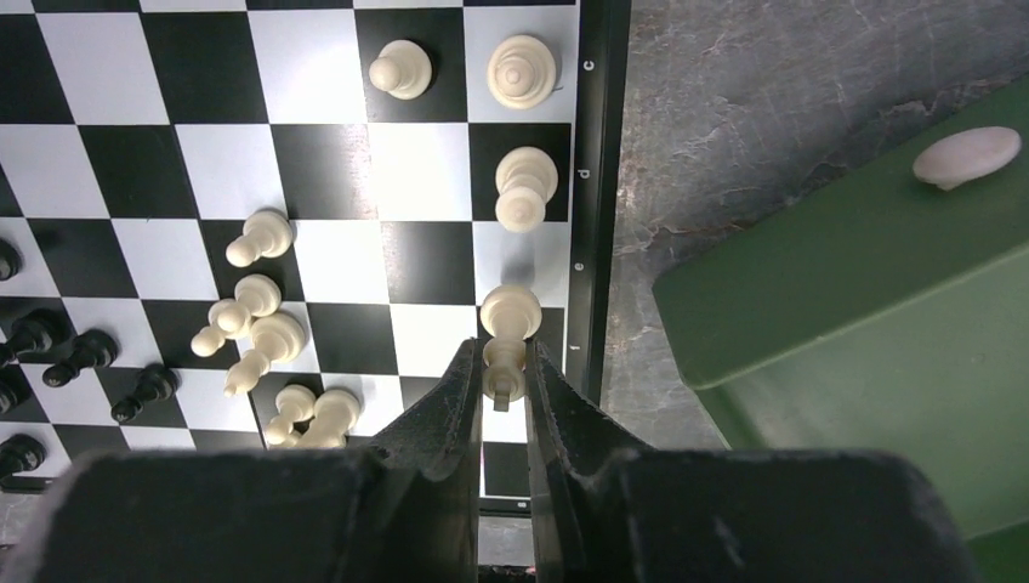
1. From the camera's point of view, which is nearer: the board or the cream-white pawn near (277, 333)?
A) the board
B) the cream-white pawn
A
2. How long is the white pawn near (266, 239), as best you can tell?
A) 4 centimetres
B) 1 centimetre
C) 2 centimetres
C
3. Does the white pawn near (266, 239) measure wider than 3 centimetres across?
A) No
B) Yes
A
